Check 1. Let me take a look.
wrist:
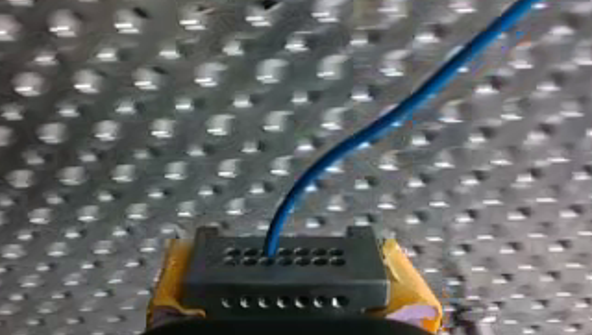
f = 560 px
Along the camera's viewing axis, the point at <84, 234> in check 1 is 0.23 meters out.
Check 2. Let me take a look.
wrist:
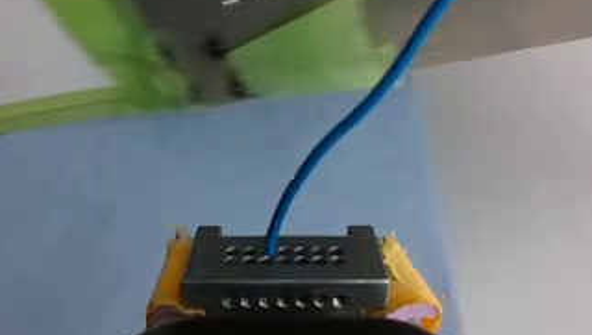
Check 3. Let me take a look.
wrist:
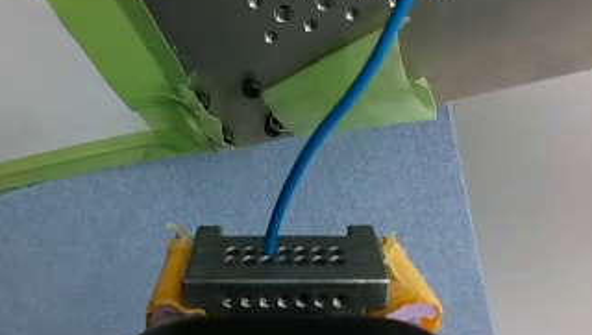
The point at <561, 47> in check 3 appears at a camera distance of 0.28 meters.
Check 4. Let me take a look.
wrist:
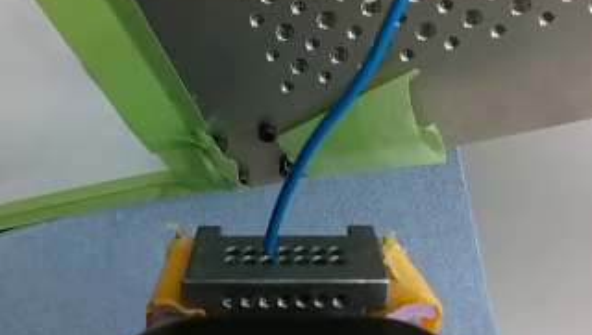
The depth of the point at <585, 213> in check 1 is 0.22 meters.
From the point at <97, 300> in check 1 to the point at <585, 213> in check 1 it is 0.21 meters.
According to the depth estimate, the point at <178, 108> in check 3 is 0.31 meters from the camera.
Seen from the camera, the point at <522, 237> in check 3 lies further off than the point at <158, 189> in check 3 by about 0.11 meters.
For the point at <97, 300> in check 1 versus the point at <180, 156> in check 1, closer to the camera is the point at <180, 156> in check 1.
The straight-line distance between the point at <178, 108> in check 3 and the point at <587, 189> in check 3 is 0.32 meters.
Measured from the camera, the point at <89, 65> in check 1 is 0.18 meters away.
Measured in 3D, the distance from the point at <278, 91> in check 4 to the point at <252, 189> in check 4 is 0.09 meters.
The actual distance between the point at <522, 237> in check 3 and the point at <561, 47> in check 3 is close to 0.25 meters.
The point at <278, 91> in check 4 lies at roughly 0.29 meters from the camera.
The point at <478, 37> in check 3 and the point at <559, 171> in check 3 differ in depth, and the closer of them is the point at <478, 37> in check 3.
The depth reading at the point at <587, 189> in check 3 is 0.44 meters.
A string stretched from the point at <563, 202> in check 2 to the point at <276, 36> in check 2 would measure 0.34 meters.
